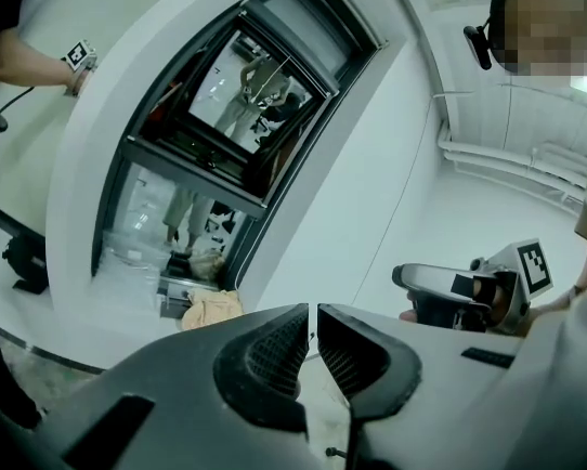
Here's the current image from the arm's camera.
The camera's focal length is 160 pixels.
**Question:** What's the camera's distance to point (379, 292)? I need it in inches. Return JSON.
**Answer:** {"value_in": 57.7}

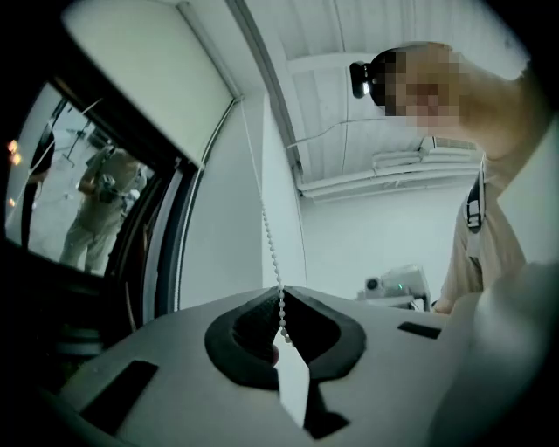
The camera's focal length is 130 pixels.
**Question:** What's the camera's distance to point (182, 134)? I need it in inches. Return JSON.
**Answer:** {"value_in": 12.5}

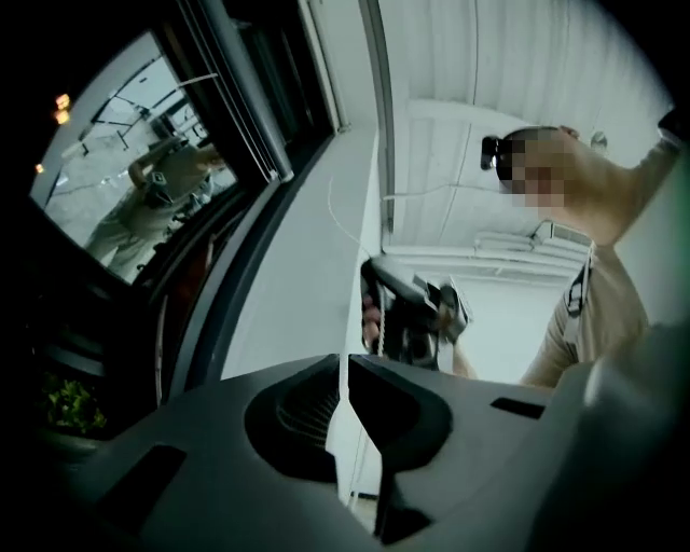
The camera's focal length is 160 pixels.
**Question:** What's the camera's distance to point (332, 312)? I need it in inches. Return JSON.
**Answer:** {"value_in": 10.7}

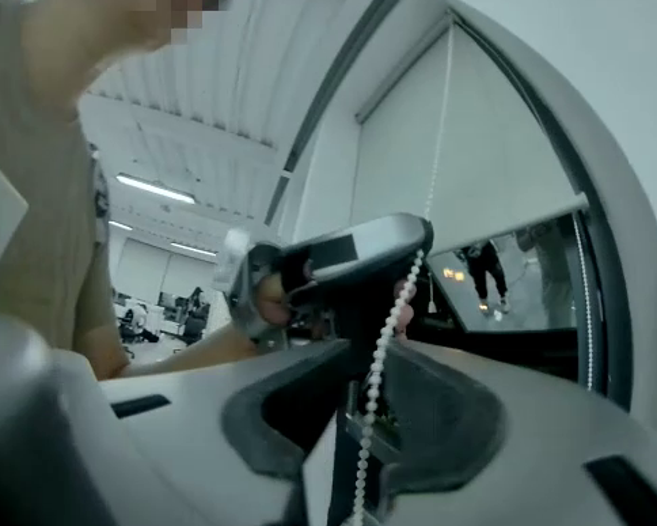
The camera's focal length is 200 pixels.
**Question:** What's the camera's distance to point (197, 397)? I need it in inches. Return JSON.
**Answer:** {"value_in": 2.3}

